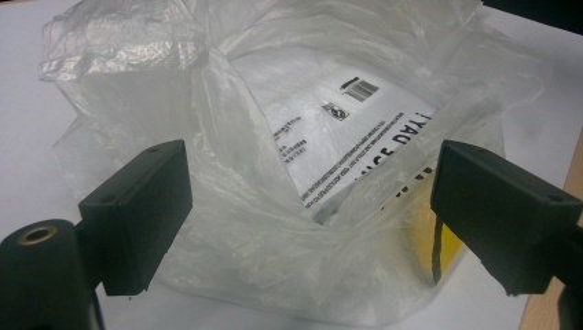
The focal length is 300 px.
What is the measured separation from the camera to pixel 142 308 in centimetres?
13.5

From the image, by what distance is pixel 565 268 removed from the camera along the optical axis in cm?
6.1

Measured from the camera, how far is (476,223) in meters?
0.077

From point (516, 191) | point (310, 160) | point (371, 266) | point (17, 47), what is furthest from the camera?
point (17, 47)

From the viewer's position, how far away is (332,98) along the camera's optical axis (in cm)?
26.9

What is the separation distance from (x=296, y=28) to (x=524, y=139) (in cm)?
24.8

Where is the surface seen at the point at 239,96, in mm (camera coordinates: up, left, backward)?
(34, 26, -149)

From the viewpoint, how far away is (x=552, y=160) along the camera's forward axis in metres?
0.249

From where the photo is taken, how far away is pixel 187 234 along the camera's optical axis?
0.481 feet

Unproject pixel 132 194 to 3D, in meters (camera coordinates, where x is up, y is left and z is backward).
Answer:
(-0.007, 0.036, -0.068)

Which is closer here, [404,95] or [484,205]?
[484,205]

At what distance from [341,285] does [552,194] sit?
0.105 meters

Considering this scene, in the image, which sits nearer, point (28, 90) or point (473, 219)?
point (473, 219)

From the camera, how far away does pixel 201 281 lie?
0.467ft

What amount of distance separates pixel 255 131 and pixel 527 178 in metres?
0.110

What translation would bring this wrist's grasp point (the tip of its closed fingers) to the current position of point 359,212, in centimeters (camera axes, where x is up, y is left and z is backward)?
(-2.1, -2.3, -3.1)

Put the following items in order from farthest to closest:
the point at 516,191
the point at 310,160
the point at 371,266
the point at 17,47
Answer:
the point at 17,47
the point at 310,160
the point at 371,266
the point at 516,191

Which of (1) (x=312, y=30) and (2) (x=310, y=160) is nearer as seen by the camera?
(2) (x=310, y=160)

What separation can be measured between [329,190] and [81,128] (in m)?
0.166

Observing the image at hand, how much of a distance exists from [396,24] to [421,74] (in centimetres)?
6.3

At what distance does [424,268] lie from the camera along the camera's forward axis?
0.161 metres

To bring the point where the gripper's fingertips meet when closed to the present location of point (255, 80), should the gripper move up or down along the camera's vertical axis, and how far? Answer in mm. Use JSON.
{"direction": "up", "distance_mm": 79}

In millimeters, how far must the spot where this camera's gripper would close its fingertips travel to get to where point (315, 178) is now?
88

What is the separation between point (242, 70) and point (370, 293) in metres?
0.220

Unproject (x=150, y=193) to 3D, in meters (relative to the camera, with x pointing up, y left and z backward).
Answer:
(-0.007, 0.036, -0.075)

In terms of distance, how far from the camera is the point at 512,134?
26.8cm

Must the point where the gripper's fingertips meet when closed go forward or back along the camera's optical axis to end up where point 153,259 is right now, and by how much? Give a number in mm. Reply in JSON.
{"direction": "back", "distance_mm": 36}
